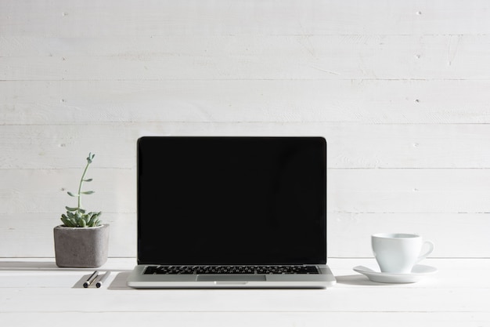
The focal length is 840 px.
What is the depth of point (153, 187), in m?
1.41
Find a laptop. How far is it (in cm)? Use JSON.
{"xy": [232, 213], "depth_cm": 141.0}
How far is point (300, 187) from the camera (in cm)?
142.0
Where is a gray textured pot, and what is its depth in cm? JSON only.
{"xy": [81, 246], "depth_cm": 143.5}
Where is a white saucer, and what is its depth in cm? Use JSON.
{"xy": [397, 277], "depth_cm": 130.4}
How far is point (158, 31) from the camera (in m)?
1.57
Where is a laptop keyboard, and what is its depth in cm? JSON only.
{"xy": [231, 270], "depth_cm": 135.8}
